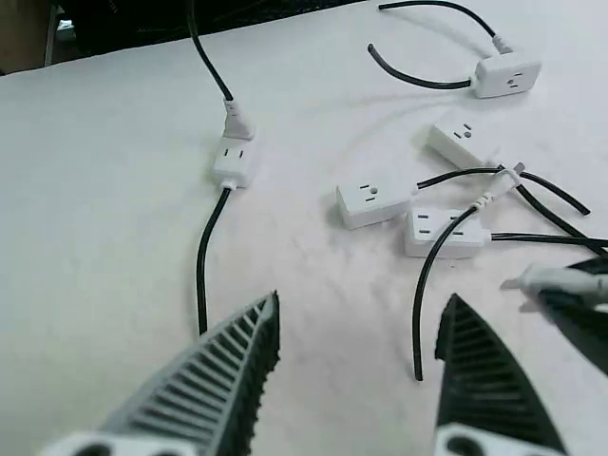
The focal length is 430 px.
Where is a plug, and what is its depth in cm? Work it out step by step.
Location: (370, 199)
Edge pixels: (339, 208), (411, 189)
Size in the image = √((411 − 339)² + (208 − 189)²) = 74 px
True size ≈ 5.6 cm
Distance = focal length × true size / size in the image = 430 × 5.6 / 74 = 32.5 cm
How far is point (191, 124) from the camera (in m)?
0.380
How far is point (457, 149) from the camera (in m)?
0.325
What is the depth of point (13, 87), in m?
0.422
